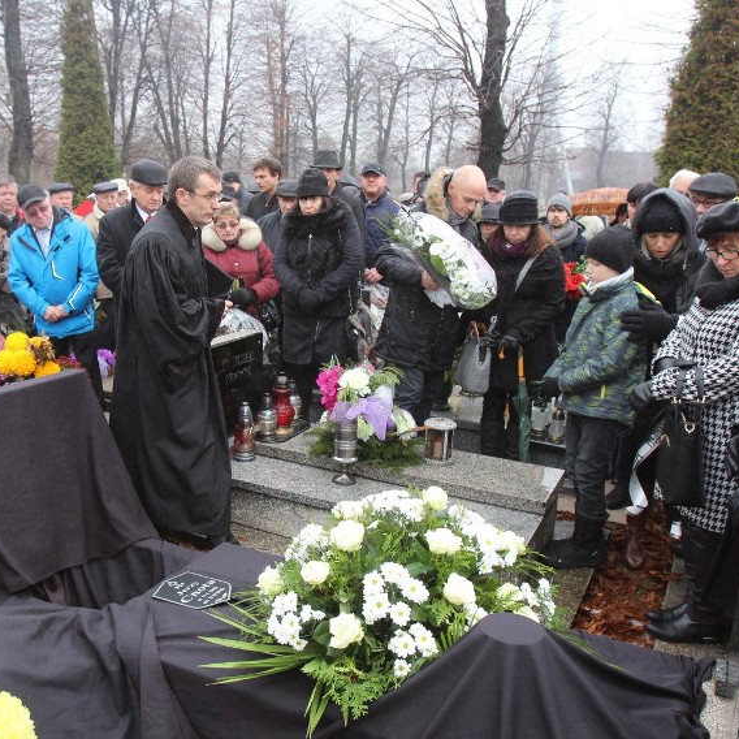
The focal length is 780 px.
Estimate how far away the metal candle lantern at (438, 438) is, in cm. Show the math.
Edges: (440, 417), (440, 464)
Real size ~ 30.1 cm
Size in pixels = 464 - 417 = 47 px
Distance = focal length * real size / size in pixels = 780 * 30.1 / 47 = 499.5 cm
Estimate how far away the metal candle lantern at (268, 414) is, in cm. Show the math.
Edges: (269, 393), (265, 440)
Real size ~ 33.0 cm
Size in pixels = sqrt((269 - 265)**2 + (440 - 393)**2) = 47 px
Distance = focal length * real size / size in pixels = 780 * 33.0 / 47 = 547.7 cm
